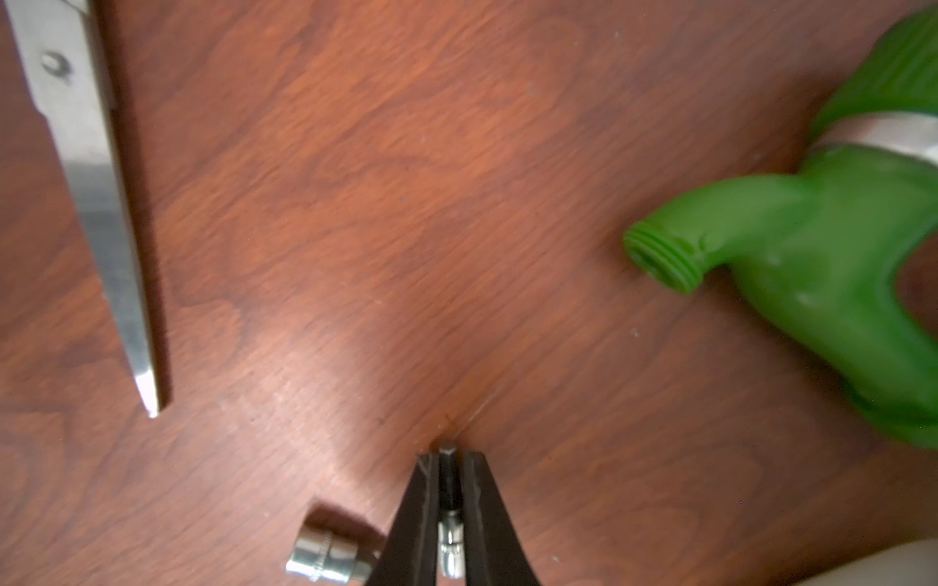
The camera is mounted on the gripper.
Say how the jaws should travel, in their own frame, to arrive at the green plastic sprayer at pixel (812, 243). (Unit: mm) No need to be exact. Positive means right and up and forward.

[82, 63, 10]

